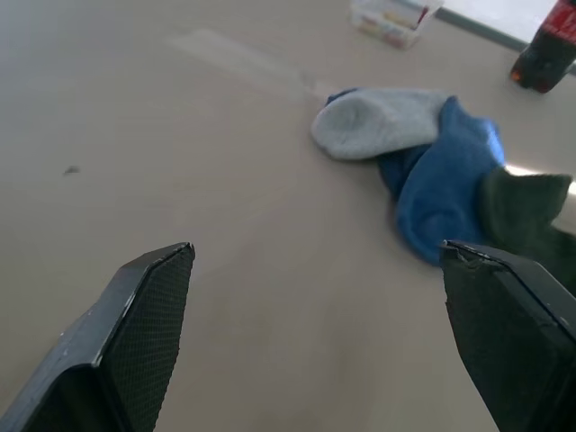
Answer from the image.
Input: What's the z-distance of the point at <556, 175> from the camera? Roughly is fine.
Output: about 26 centimetres
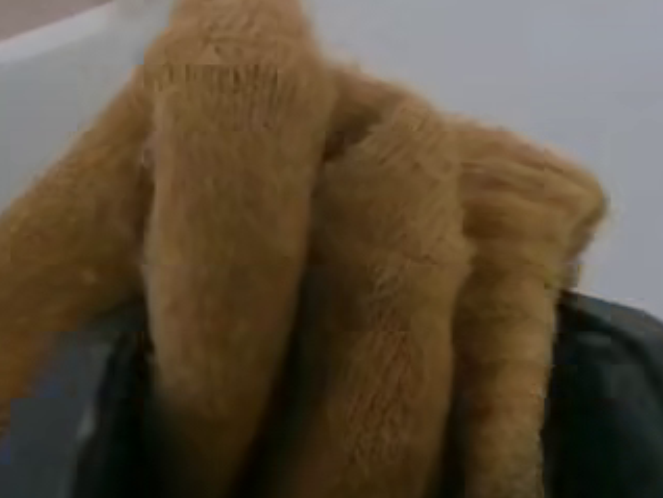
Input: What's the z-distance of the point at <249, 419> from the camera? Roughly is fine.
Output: about 7 centimetres
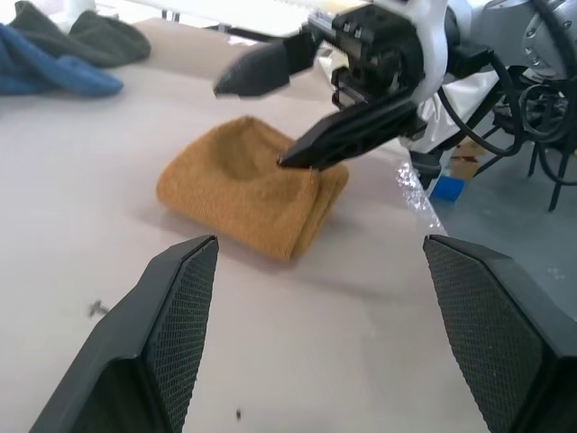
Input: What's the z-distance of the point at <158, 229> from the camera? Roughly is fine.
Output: about 18 centimetres
